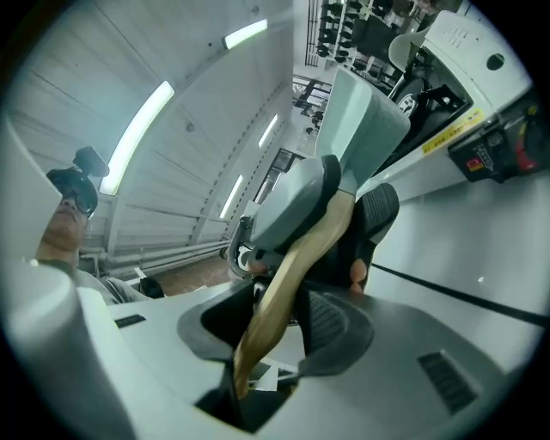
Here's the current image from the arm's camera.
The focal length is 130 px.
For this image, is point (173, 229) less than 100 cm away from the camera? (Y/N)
N
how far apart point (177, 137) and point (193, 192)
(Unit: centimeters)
about 107.3 cm
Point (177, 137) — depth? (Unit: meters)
about 1.400 m
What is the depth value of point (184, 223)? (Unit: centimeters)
about 233.8 cm
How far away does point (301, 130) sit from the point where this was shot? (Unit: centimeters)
about 372.4 cm
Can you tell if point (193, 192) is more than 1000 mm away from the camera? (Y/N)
Y
